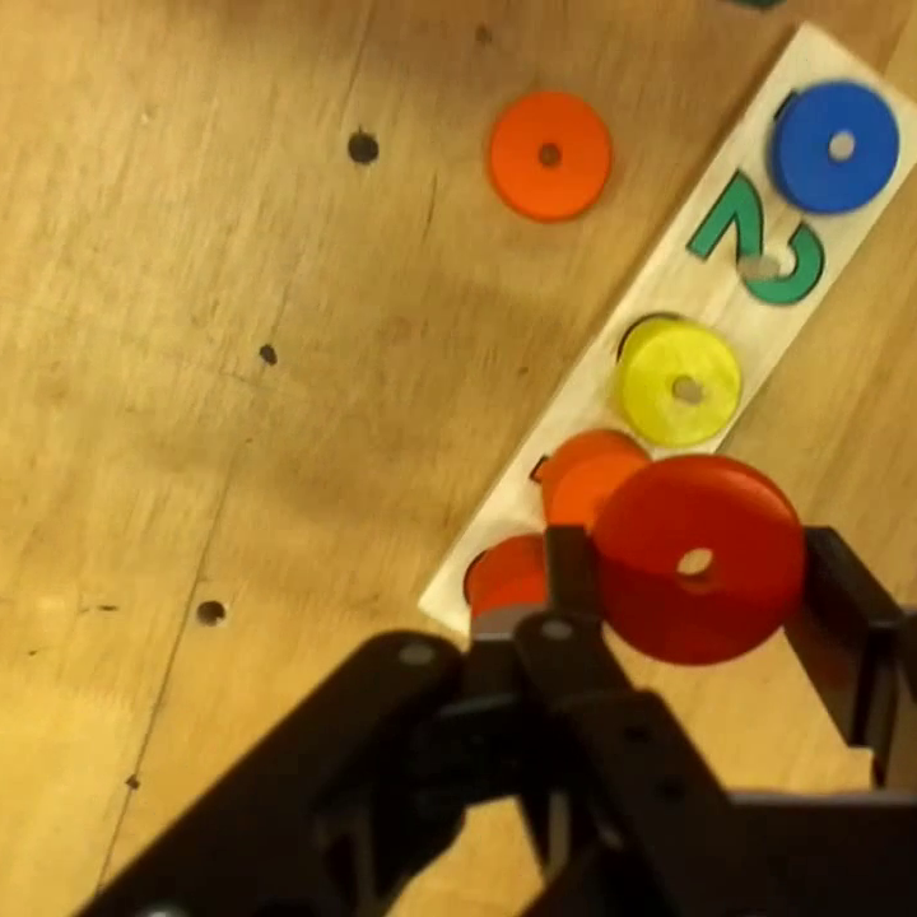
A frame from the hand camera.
Q: Determine the physical width of the orange disc at (549, 185).
[A] 3.7 cm
[B] 1.7 cm
A: [A] 3.7 cm
Q: What is the depth value of the orange disc at (549, 185)?
[A] 28.2 cm
[B] 15.6 cm
[C] 8.7 cm
A: [A] 28.2 cm
Q: Which is farther away in this picture, the peg board or the red-looking disc at (701, 508)?
[A] the red-looking disc
[B] the peg board
A: [B] the peg board
